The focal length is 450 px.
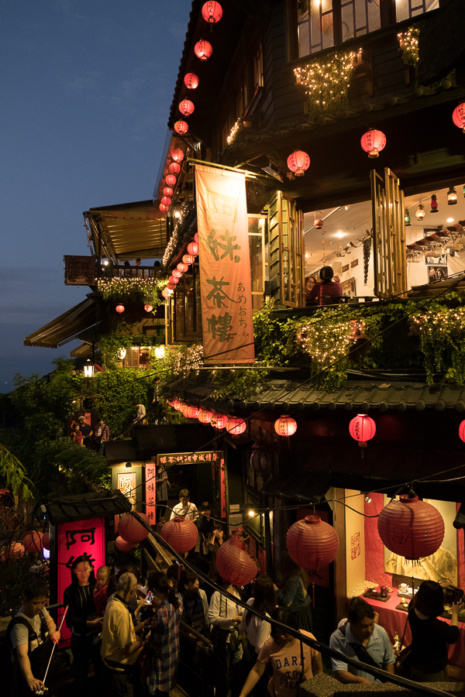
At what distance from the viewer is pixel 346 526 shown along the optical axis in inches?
378

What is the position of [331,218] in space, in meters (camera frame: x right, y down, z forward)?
(2.98, -3.93, 13.59)

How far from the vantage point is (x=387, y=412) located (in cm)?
823

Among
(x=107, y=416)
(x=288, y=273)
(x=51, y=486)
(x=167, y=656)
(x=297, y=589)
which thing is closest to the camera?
(x=167, y=656)

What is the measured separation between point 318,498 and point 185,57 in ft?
46.9

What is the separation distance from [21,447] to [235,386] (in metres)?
16.4

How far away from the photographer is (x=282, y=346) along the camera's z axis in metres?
10.0

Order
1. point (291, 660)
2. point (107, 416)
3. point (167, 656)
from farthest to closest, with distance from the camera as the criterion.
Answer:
point (107, 416), point (167, 656), point (291, 660)

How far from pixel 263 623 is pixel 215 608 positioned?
1.26 meters

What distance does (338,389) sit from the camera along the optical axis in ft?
28.0

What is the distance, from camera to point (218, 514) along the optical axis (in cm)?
1499

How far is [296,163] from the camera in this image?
923 cm

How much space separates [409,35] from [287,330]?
6343 mm

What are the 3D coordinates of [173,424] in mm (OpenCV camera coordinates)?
(-2202, 2835, 16750)

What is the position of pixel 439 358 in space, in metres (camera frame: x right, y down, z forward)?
(3.62, 0.17, 7.88)

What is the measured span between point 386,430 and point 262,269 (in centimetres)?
557

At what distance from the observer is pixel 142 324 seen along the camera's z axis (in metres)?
27.3

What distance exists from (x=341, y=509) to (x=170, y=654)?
4.64 metres

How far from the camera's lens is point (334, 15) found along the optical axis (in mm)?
10156

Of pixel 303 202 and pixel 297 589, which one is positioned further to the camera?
pixel 303 202

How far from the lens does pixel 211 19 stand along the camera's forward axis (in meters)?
11.9

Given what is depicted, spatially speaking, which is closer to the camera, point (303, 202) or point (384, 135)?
point (384, 135)
